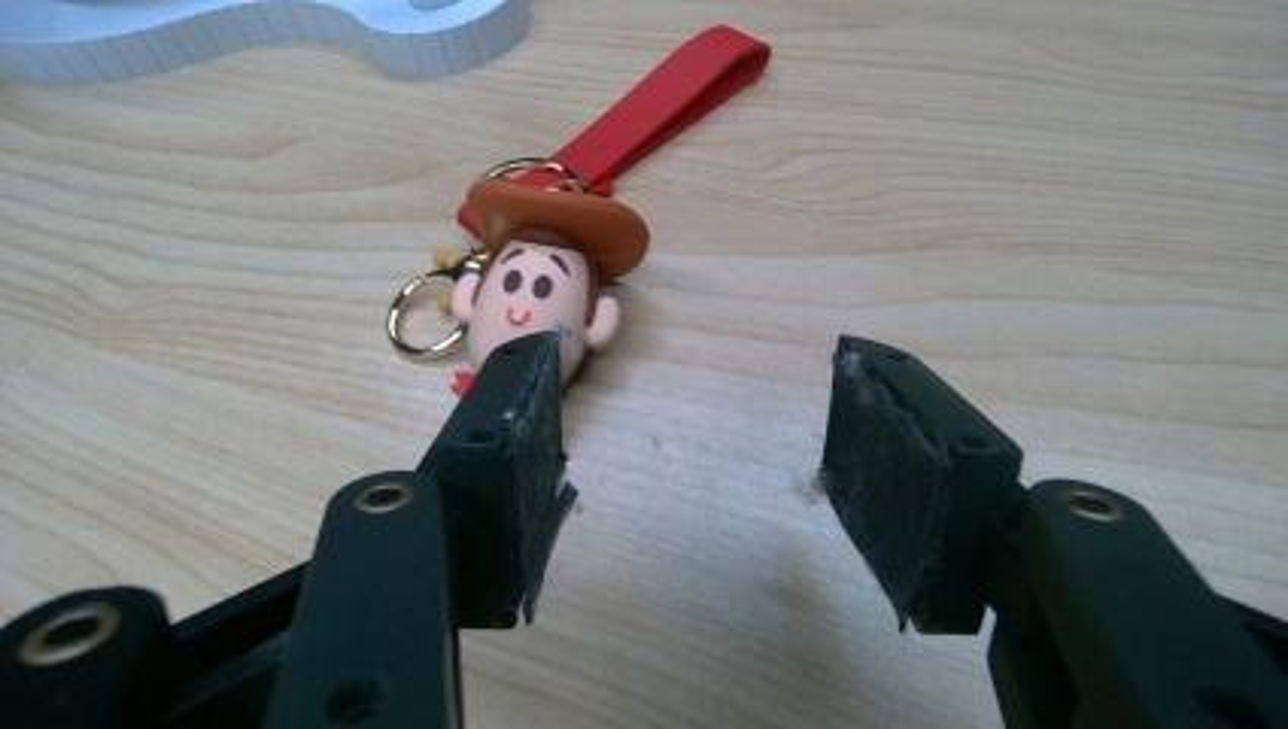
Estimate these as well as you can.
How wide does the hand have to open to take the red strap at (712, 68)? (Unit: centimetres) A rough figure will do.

2 centimetres.

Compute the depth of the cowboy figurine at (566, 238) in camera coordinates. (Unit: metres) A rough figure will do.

0.14 metres.

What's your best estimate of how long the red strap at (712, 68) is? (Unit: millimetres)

65 millimetres.

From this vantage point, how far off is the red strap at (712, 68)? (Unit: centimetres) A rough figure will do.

19 centimetres.

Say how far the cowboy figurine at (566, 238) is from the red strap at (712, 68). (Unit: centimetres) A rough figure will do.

8 centimetres.

